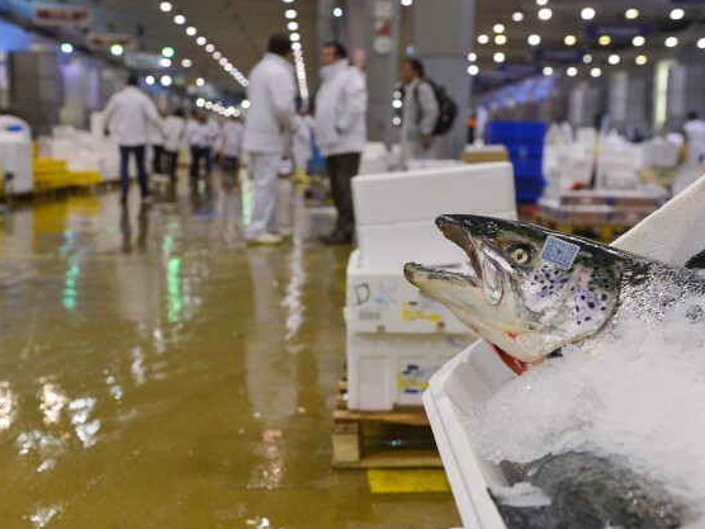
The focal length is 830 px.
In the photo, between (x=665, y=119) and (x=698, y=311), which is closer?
(x=698, y=311)

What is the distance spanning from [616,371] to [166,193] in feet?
51.2

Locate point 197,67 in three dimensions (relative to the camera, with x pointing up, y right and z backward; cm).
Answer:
(1146, -906, -4871)

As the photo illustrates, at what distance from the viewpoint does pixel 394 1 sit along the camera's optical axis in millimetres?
14211

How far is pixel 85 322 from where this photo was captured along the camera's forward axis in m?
4.99

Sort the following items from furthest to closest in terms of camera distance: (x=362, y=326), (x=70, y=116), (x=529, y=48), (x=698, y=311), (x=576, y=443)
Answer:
1. (x=529, y=48)
2. (x=70, y=116)
3. (x=362, y=326)
4. (x=698, y=311)
5. (x=576, y=443)

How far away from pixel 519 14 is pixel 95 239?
69.4ft

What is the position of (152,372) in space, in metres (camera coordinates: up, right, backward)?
(-0.52, -0.96, -4.03)

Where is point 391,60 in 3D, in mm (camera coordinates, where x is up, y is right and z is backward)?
(3576, 678, -14587)

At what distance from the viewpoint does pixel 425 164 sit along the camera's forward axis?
6384 mm

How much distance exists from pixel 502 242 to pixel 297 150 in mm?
17482

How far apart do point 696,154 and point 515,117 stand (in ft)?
63.8

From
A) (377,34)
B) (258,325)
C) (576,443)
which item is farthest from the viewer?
(377,34)

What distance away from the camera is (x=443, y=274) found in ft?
4.43

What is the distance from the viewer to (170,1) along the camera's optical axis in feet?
84.4

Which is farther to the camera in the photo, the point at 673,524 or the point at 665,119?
the point at 665,119

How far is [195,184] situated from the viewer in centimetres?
1977

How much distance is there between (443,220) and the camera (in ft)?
4.76

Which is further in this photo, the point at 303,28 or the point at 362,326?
the point at 303,28

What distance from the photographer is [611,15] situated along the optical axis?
2677 cm

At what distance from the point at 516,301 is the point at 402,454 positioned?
1855 mm

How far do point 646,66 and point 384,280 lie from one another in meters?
36.1

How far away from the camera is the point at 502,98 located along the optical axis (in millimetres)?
54945
